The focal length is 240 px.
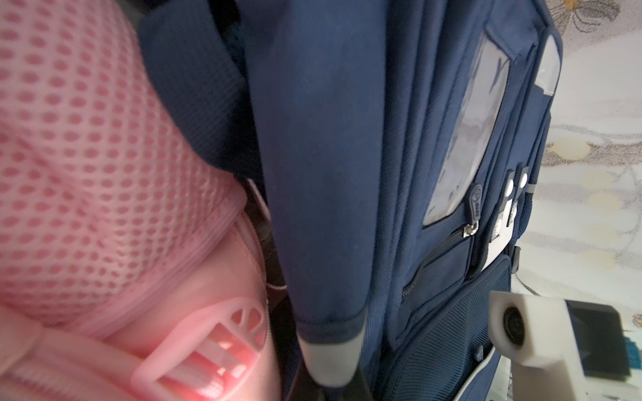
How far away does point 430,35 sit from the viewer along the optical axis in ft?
0.20

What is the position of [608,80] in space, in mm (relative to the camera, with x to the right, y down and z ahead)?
(418, -163, 327)

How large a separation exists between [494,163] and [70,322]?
241 mm

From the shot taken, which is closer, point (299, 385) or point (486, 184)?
point (299, 385)

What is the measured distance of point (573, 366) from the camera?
0.09m

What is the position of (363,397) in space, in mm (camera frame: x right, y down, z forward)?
(11, 47, 60)

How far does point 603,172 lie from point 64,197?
0.59 meters

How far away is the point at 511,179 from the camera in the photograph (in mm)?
213

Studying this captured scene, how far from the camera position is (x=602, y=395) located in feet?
0.30

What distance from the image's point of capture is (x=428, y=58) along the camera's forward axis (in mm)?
60

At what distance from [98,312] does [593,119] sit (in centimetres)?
57.8

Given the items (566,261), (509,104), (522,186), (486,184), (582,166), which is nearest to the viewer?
(509,104)

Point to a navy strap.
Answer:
(316, 211)

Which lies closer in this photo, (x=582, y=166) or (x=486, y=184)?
(x=486, y=184)

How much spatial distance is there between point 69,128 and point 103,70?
1.4 centimetres

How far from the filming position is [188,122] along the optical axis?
6.3cm

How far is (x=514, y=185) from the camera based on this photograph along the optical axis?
0.778 feet

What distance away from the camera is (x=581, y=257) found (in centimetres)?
41.1
